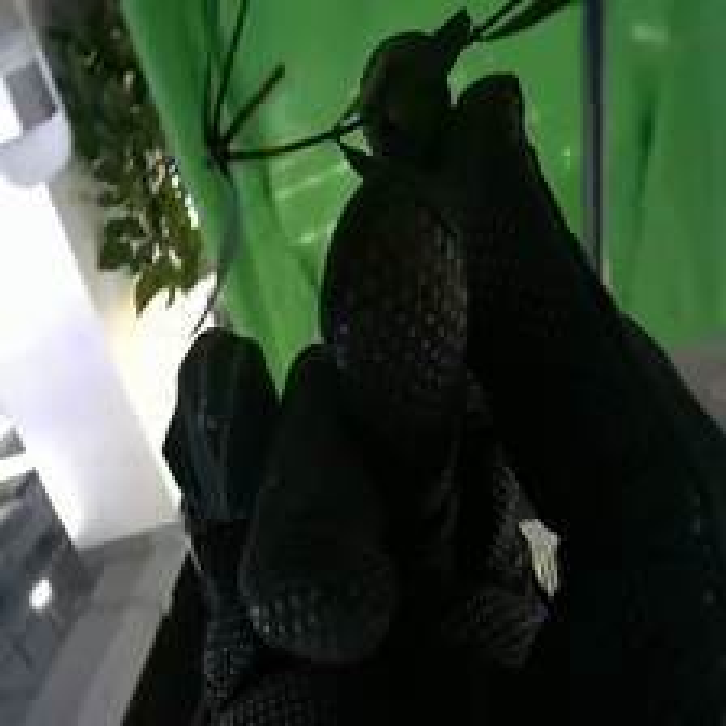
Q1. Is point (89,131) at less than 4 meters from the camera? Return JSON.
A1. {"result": true}

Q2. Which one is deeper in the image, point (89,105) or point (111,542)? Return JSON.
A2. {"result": "point (111,542)"}

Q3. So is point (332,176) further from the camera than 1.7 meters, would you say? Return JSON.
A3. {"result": false}

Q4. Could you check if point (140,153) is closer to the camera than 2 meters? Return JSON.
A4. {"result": false}

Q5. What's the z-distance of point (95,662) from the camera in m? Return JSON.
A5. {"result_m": 2.70}

